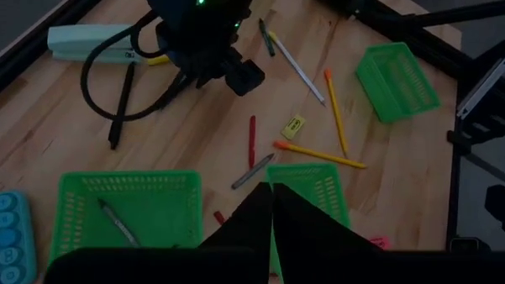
Where along the depth axis is the blue calculator, counting from the camera? Reply in plain English.
Close to 11.2 in.
tool tip to the yellow eraser located at (296, 123), distance please
Reply in plain English.
Around 14.7 in, I'd say.
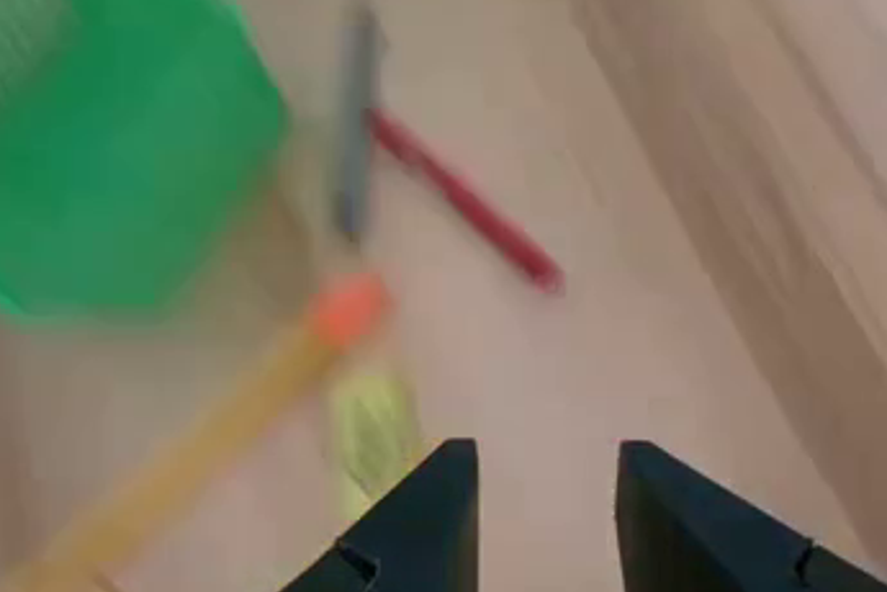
Where along the depth axis is the grey pen, counting from the camera? Reply in plain English.
Close to 11.4 in.
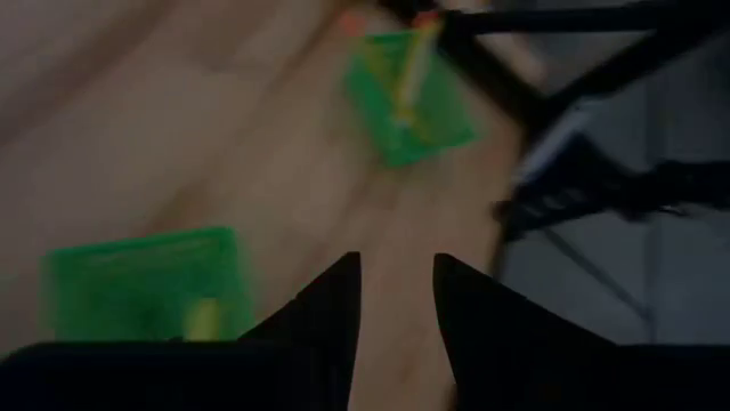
Where along the depth axis is the perforated bright-green plastic bin located at (404, 146), counting from the camera? Reply in plain English.
Close to 16.2 in.
